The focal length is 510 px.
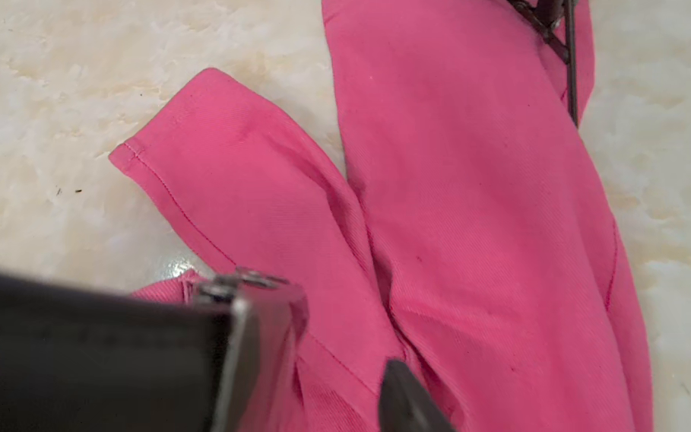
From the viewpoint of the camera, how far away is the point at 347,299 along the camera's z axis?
29.8 centimetres

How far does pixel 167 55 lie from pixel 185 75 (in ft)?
0.102

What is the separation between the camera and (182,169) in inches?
13.51

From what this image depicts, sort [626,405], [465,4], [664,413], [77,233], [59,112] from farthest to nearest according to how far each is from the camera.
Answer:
[59,112] > [77,233] > [465,4] > [664,413] > [626,405]

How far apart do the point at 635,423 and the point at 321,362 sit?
14.7cm

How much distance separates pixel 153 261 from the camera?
0.365 m

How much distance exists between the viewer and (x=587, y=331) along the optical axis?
0.913 ft

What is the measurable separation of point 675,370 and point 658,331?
1.7 centimetres

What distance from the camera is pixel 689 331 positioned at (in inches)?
12.26

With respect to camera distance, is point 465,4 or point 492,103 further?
point 465,4

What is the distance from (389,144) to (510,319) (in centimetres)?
11.5

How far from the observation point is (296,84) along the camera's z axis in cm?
38.8

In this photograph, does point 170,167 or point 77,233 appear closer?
point 170,167

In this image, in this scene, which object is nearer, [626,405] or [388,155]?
[626,405]

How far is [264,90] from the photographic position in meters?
0.390

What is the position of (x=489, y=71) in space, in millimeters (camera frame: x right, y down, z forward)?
(84, -83, 314)

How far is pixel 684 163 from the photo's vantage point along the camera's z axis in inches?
13.23

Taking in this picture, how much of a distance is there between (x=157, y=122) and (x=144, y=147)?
2.1cm

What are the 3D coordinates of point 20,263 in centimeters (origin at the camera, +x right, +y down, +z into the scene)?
(-25.9, 3.6, 38.2)

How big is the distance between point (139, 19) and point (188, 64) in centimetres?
8.3

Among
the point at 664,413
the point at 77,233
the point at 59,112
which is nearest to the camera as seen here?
the point at 664,413

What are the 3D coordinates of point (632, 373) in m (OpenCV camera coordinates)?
(0.135, 0.066, 0.297)

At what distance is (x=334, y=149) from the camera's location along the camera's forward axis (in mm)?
365
